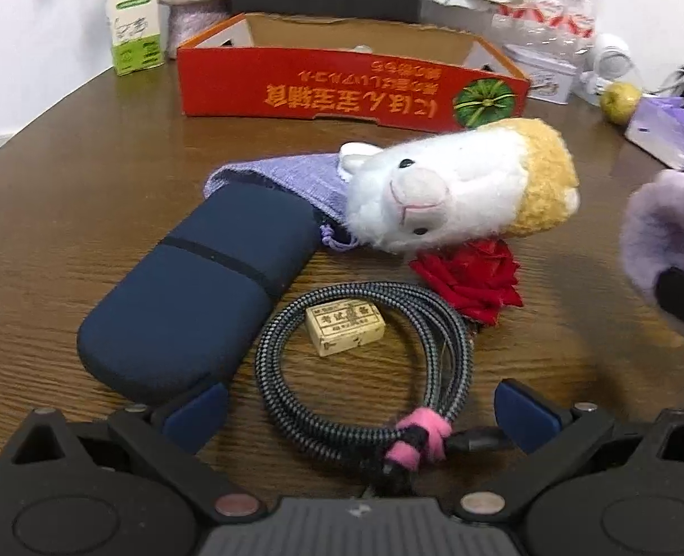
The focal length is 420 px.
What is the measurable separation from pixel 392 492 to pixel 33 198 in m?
0.332

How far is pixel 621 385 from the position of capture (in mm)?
178

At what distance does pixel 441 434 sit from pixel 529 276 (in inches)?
5.30

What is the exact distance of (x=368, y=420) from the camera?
0.164 m

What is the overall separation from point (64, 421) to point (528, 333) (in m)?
0.204

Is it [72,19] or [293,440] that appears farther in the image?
[72,19]

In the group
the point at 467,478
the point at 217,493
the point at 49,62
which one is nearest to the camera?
the point at 217,493

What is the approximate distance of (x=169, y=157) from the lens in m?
0.312

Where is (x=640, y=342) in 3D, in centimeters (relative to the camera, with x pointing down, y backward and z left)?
(3.9, -20.0, -17.6)

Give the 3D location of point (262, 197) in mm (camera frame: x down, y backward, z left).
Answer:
(-43, -219, 43)

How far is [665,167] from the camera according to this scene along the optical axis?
0.418m

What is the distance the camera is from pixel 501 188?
0.166 meters

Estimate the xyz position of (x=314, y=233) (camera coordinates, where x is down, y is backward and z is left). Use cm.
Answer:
(-2.3, -21.5, 1.4)

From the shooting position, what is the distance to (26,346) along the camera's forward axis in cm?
17.2

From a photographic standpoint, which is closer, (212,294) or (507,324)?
(212,294)

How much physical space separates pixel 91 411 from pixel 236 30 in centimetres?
48.0

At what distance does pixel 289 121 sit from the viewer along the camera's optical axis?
0.368 meters

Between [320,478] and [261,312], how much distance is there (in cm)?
7.4

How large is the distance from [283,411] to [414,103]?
300 millimetres

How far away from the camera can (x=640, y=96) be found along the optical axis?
456 millimetres

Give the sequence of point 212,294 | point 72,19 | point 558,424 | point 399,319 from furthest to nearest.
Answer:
point 72,19, point 399,319, point 212,294, point 558,424

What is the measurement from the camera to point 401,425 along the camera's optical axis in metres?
0.144

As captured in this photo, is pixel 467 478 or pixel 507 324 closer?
pixel 467 478
